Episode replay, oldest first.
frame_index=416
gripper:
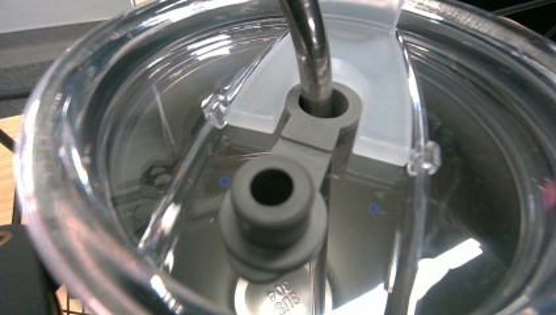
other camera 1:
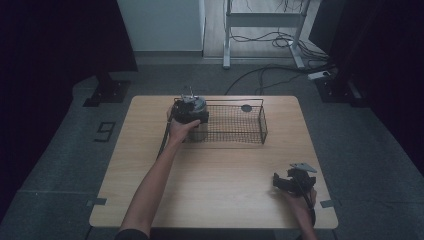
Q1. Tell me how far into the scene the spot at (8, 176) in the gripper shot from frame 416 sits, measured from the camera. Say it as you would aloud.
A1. two hundred eighteen millimetres

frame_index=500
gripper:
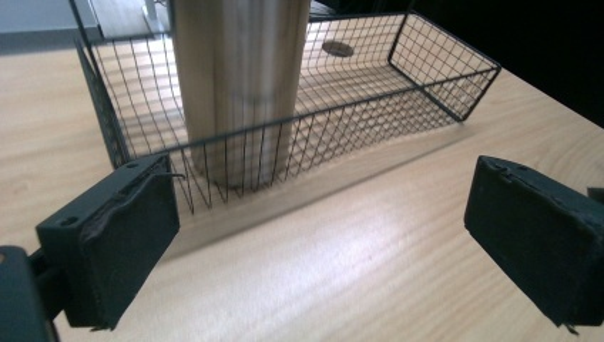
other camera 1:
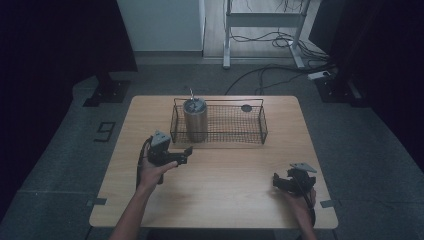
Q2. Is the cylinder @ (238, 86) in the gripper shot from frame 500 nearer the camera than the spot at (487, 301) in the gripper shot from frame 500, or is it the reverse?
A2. the cylinder @ (238, 86) in the gripper shot from frame 500

